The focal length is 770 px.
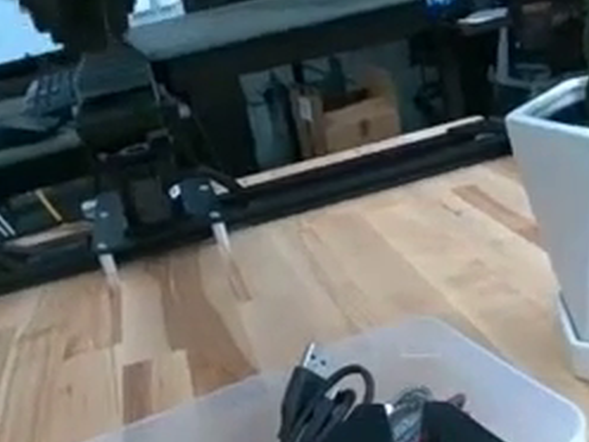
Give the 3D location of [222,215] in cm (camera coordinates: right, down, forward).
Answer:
(-7.0, -0.4, 77.5)

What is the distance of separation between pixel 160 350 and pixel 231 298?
0.08 metres

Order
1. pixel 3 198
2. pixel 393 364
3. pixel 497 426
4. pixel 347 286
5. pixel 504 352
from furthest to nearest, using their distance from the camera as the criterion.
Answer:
pixel 3 198 → pixel 347 286 → pixel 504 352 → pixel 393 364 → pixel 497 426

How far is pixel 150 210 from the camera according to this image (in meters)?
0.74

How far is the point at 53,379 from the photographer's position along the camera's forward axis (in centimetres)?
54.7

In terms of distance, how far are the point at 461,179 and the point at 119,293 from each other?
0.35 metres

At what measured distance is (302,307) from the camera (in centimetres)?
56.9

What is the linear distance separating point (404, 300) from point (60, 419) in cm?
24.5

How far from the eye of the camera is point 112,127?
69.2 centimetres

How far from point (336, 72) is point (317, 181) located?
289.0cm

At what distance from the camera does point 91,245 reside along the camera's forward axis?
29.81 inches

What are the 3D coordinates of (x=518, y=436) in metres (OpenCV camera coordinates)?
(0.093, 0.088, 0.306)

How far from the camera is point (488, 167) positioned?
0.79m

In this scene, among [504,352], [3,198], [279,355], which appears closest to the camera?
[504,352]

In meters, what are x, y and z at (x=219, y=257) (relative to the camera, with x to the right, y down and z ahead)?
(-0.067, 0.035, 0.706)

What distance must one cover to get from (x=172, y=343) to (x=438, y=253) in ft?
0.72

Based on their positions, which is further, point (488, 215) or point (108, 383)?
point (488, 215)

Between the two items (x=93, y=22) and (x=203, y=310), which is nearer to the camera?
(x=93, y=22)

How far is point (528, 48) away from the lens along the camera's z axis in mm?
2758

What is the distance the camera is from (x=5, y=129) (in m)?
1.12

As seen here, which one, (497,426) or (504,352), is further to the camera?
(504,352)

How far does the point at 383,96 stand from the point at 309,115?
34.4 centimetres

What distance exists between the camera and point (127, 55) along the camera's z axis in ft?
2.31
